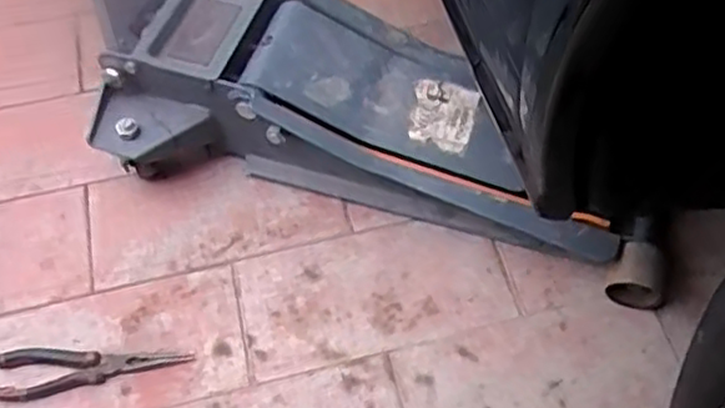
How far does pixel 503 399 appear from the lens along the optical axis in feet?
2.542

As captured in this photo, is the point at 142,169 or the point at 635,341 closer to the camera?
the point at 635,341

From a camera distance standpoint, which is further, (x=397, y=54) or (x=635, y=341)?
(x=397, y=54)

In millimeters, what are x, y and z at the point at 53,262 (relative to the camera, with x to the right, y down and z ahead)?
(-354, 67, 880)

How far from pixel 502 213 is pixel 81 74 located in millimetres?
578

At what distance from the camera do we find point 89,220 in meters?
0.892

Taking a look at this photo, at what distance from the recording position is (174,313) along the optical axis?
2.745 ft

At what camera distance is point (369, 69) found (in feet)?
2.878

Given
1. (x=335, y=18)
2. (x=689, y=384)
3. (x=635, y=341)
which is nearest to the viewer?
(x=689, y=384)

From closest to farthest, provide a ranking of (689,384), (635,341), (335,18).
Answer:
(689,384), (635,341), (335,18)

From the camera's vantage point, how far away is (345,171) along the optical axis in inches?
33.94

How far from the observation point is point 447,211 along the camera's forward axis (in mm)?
880

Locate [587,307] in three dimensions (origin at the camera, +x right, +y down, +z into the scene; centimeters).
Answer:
(24.7, 11.4, 82.2)

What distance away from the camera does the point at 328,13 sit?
34.77 inches

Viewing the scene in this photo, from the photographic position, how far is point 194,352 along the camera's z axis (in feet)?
2.679

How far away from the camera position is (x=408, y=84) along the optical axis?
0.868 metres

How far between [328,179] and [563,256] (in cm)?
28.3

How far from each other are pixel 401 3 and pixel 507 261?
445 mm

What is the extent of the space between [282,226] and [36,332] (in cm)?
28.6

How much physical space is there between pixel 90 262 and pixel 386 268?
33.8 cm

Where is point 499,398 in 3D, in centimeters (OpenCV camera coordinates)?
(14.2, 20.1, 77.5)

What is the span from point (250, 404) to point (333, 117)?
323 millimetres
